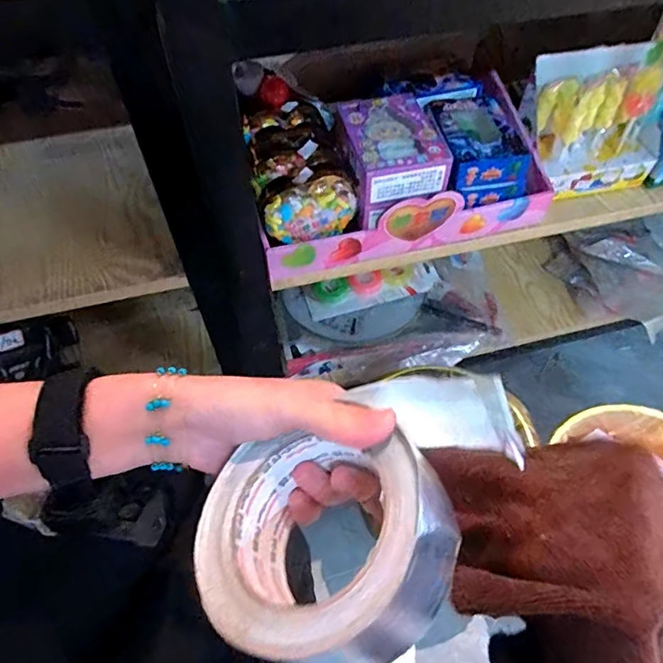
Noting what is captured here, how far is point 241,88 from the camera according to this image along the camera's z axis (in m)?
0.539

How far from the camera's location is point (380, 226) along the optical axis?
51.3 centimetres

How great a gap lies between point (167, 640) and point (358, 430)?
0.823ft

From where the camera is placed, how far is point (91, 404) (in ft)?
0.839

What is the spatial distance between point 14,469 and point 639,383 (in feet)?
3.296

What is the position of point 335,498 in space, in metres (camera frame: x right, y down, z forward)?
(0.002, 0.091, 0.273)

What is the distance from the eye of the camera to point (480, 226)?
1.823 feet

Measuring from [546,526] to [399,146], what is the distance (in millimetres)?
371

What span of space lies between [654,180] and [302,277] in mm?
450

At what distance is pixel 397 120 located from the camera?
1.667 feet

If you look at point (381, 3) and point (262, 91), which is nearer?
point (381, 3)

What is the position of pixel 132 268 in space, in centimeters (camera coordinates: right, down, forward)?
(-22.0, -6.9, 55.6)

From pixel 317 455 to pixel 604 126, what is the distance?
54.6 cm

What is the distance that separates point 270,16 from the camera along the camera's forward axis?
327mm

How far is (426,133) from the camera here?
49.2 cm

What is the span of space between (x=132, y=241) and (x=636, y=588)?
573mm

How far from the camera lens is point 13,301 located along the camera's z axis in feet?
1.713

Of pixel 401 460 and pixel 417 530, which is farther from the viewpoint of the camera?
pixel 401 460

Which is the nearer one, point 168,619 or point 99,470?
point 99,470

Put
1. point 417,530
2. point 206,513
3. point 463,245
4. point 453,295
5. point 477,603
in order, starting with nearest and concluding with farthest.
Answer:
point 417,530 → point 477,603 → point 206,513 → point 463,245 → point 453,295

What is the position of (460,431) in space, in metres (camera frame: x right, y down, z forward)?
(0.064, 0.050, 0.250)

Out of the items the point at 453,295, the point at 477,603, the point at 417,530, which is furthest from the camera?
the point at 453,295

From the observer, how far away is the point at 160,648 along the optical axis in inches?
13.76
